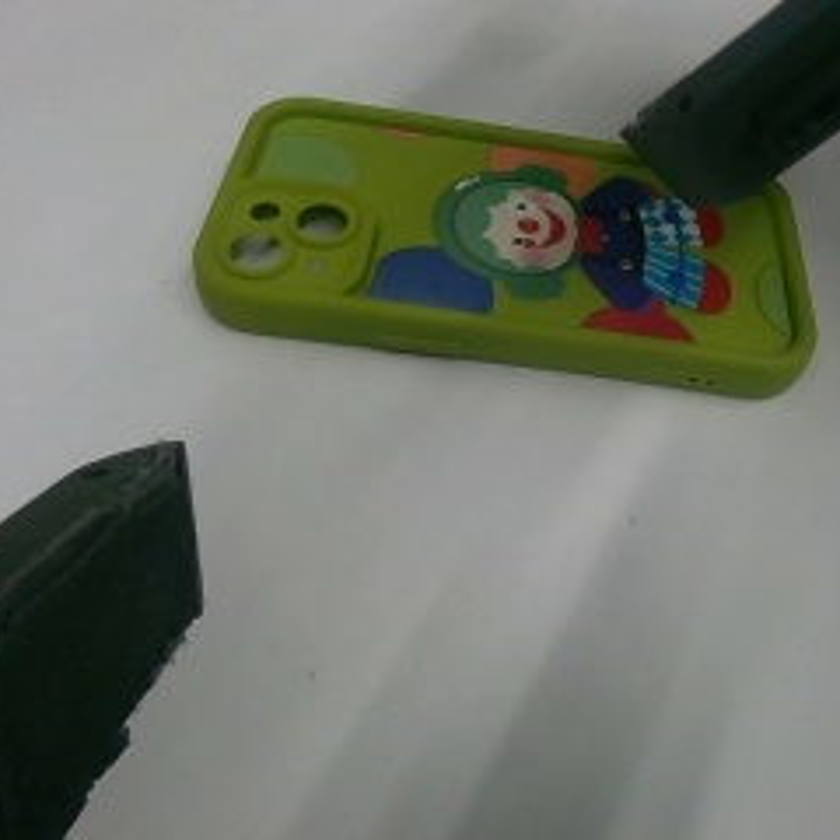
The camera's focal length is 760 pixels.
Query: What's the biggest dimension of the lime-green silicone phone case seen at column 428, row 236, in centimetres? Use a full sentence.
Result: A ruler laid along the lime-green silicone phone case seen at column 428, row 236 would read about 15.0 centimetres.
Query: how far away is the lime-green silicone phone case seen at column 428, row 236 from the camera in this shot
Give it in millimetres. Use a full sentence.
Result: The lime-green silicone phone case seen at column 428, row 236 appears at a camera distance of 191 millimetres.
